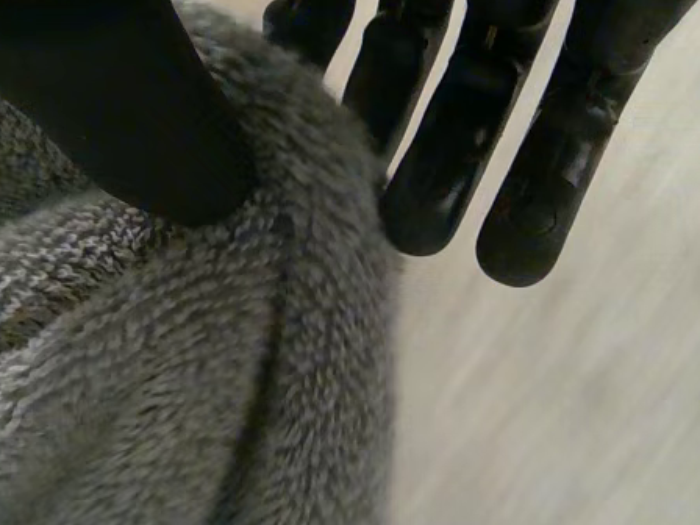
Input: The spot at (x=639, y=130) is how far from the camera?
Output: 52.6 centimeters
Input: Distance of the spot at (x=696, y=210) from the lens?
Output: 49.3 centimeters
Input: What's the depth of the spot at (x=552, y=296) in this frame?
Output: 51.8 centimeters
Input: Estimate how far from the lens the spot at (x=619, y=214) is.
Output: 51.4 centimeters
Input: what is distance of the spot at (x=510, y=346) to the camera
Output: 52.0 centimeters
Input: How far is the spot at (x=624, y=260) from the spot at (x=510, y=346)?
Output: 11.5 centimeters
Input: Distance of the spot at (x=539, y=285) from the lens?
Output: 52.5 centimeters
